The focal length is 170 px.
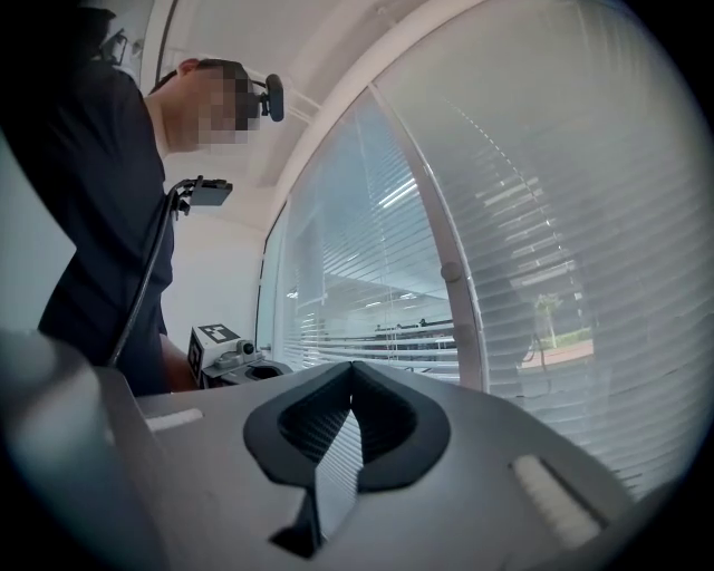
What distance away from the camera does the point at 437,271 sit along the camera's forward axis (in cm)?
29.1

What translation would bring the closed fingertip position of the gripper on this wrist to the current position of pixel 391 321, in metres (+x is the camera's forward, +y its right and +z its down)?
(0.261, 0.090, 0.039)

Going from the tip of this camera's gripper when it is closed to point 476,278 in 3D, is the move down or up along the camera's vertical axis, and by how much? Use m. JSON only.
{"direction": "up", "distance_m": 0.057}

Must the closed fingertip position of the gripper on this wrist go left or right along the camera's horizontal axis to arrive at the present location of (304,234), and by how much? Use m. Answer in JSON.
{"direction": "left", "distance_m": 0.262}

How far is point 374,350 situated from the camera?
392mm

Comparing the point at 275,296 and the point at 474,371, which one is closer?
the point at 474,371

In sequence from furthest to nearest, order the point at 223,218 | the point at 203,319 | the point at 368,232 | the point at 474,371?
the point at 223,218, the point at 203,319, the point at 368,232, the point at 474,371

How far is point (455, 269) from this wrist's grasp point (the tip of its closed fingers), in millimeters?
243

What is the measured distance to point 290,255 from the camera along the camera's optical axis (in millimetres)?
984

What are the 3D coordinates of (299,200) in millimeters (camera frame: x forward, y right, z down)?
(1060, -369, -549)

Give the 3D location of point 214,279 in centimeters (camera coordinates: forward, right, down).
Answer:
(149.6, -147.0, -1.4)

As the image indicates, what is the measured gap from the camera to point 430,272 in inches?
12.03

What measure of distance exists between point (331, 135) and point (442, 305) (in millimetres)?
1159

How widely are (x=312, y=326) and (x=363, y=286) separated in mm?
309

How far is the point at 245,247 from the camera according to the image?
178.2 cm

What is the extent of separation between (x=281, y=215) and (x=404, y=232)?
1.428 metres

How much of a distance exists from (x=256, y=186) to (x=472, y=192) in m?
2.740

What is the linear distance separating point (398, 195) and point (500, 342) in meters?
0.381

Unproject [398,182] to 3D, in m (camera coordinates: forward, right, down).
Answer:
(0.400, 0.118, -0.258)

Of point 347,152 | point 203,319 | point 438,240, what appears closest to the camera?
point 438,240

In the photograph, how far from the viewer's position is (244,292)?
164.9cm

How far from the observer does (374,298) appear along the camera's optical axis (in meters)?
0.421

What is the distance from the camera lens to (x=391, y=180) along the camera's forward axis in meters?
0.425

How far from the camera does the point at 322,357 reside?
0.557 meters

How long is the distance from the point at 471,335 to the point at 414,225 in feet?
0.800

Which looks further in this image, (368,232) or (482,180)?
(368,232)
